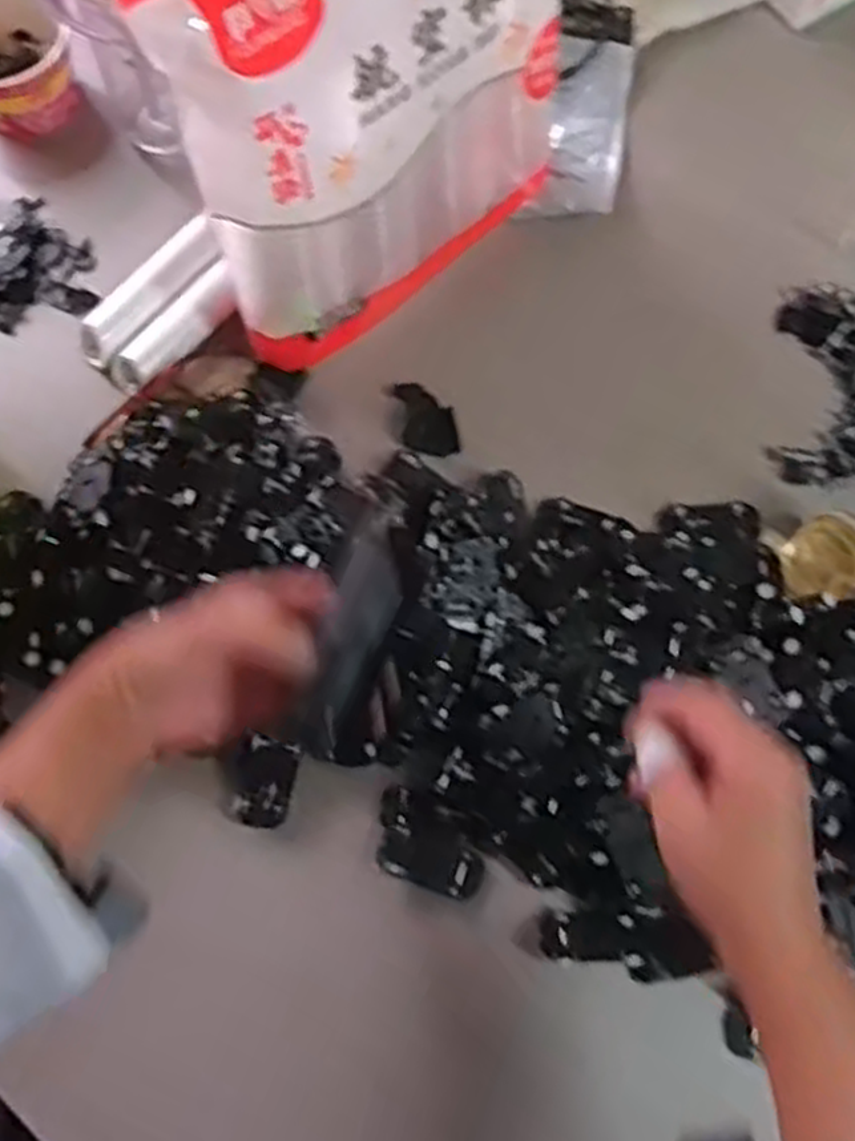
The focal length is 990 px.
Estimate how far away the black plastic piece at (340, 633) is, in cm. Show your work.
Edges: (387, 516), (314, 755)
Actual size ~ 12.6 cm
Size in pixels = sqrt((387 - 314)**2 + (755 - 516)**2) = 250 px
Depth = focal length * actual size / size in pixels = 990 * 12.6 / 250 = 49.9 cm
